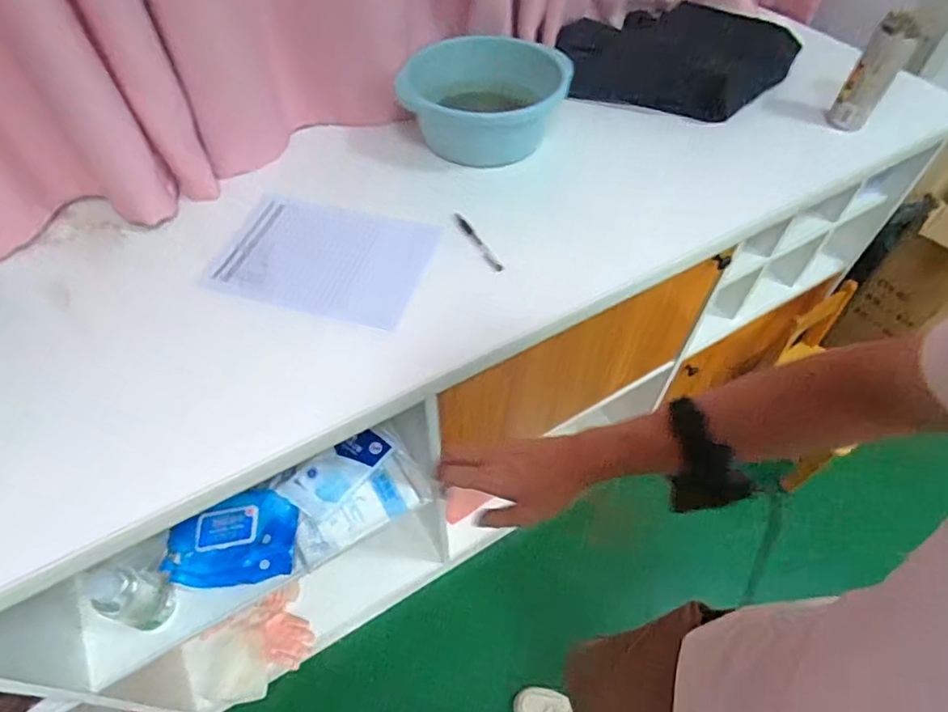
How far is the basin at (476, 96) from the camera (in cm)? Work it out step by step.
Edges: (393, 89), (569, 89)
Physical size ≈ 29.6 cm
Apparent size = 569 - 393 = 176 px
Focal length ≈ 540 px
Depth = focal length · physical size / apparent size = 540 · 29.6 / 176 = 90.8 cm
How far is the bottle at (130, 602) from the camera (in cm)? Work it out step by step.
Edges: (87, 597), (175, 597)
Physical size ≈ 13.3 cm
Apparent size = 175 - 87 = 88 px
Depth = focal length · physical size / apparent size = 540 · 13.3 / 88 = 81.6 cm
